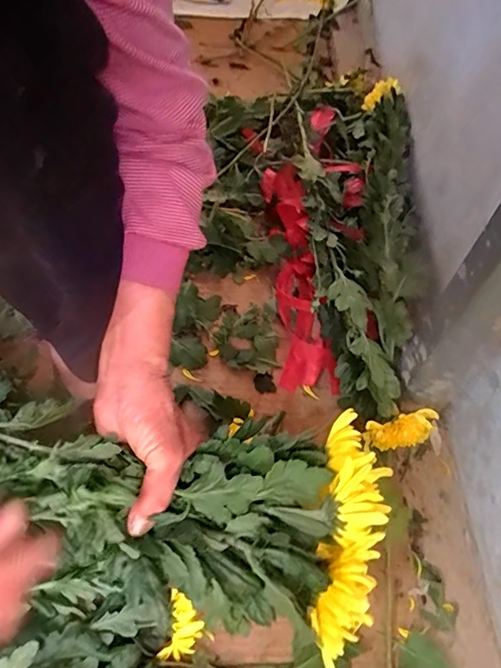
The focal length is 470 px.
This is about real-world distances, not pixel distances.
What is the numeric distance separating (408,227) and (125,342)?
38.4cm

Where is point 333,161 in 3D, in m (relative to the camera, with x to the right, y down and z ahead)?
(0.118, -0.247, 0.680)

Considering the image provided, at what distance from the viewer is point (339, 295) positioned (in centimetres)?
53.7

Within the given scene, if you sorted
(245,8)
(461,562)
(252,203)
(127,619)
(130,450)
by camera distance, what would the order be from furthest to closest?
(245,8), (252,203), (461,562), (127,619), (130,450)

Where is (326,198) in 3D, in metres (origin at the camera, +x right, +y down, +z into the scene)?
(0.098, -0.176, 0.616)

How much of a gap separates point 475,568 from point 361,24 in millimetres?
971

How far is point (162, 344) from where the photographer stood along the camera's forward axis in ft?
1.17

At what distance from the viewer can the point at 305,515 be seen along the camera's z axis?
32.0 centimetres

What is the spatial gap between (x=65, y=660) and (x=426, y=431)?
0.37 metres

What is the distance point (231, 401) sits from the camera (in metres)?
0.52

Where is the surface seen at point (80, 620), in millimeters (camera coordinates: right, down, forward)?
(-146, 246, 408)

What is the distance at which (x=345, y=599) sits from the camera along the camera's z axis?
29.4 centimetres

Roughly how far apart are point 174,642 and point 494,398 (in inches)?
14.28

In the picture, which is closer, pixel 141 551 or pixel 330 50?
pixel 141 551

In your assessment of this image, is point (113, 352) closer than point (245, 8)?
Yes

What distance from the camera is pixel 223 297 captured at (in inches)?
24.04

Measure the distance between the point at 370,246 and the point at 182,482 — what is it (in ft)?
1.27

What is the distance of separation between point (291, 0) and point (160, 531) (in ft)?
3.50

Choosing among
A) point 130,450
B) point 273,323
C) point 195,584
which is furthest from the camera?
point 273,323

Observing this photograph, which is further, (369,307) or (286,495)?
(369,307)

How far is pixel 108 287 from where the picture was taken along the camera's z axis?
340mm

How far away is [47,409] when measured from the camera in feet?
1.18

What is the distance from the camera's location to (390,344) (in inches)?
20.97
